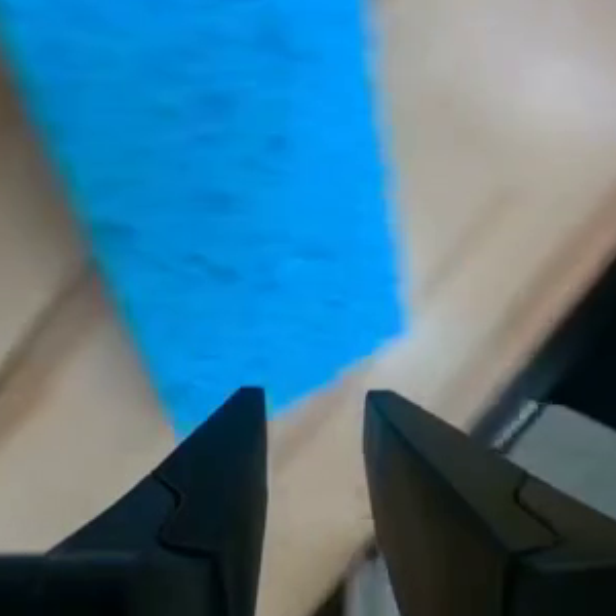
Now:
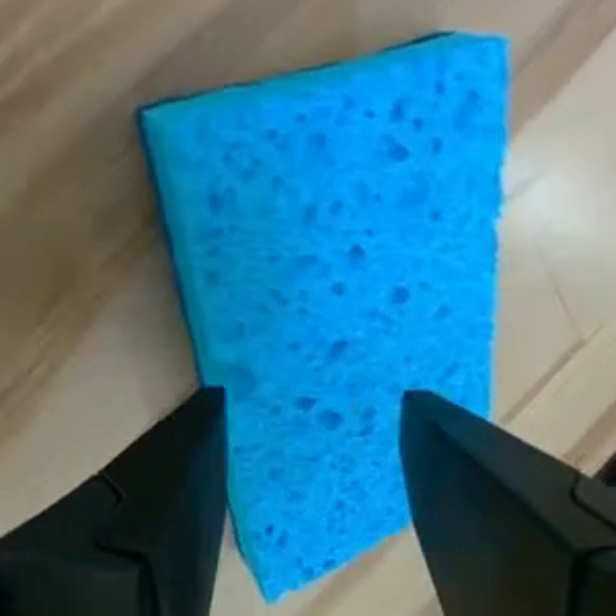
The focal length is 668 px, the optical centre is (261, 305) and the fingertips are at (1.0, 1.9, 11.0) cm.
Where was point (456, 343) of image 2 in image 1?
[355, 194]
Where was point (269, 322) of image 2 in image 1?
[141, 179]
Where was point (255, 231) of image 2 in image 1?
[109, 90]
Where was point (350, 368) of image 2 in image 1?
[242, 223]
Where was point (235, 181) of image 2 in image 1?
[82, 45]
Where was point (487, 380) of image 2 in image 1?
[402, 233]
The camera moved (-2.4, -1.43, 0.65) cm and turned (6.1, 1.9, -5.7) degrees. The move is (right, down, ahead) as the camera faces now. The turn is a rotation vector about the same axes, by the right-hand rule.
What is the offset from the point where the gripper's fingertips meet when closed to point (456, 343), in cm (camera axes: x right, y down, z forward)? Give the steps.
In image 1: (355, 194)
Lens distortion: small
Corrected for the turn = (355, 194) rotated by (-6.1, -1.9, 5.7) degrees = (338, 275)
Disparity in x = 338 − 456 = -118 px
Pixels from centre = 338 − 261 = 77 px
Depth = (focal length × move right − pixels from centre × move ahead) / disparity = (668 × (-2.4) − 77 × 0.65) / (-118) = (-1603.2 − 50.05) / (-118) = -1653.25 / (-118) = 14.0 cm
Right of the camera = (x − centre x) × depth / focal length = (456 − 261) × 14.0 / 668 = 4.1 cm
Down from the camera = (y − centre y) × depth / focal length = (343 − 305) × 14.0 / 668 = 0.8 cm
Offset = (right, down, depth) − fingertips = (4.1, 0.8, 14.0) − (1.0, 1.9, 11.0) = (3.1, -1.1, 3.0) cm
Between the fingers? no
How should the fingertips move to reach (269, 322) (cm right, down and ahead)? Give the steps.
In image 1: (141, 179)
Lens distortion: small
Corrected for the turn = (141, 179) rotated by (-6.1, -1.9, 5.7) degrees = (130, 239)
Disparity in x = 130 − 269 = -139 px
Pixels from centre = 130 − 261 = -131 px
Depth = (focal length × move right − pixels from centre × move ahead) / disparity = (668 × (-2.4) − (-131) × 0.65) / (-139) = (-1603.2 − (-85.15)) / (-139) = -1518.05 / (-139) = 10.9 cm
Right of the camera = (x − centre x) × depth / focal length = (269 − 261) × 10.9 / 668 = 0.1 cm
Down from the camera = (y − centre y) × depth / focal length = (322 − 305) × 10.9 / 668 = 0.3 cm
Offset = (right, down, depth) − fingertips = (0.1, 0.3, 10.9) − (1.0, 1.9, 11.0) = (-0.9, -1.6, -0.1) cm
Between the fingers? maybe
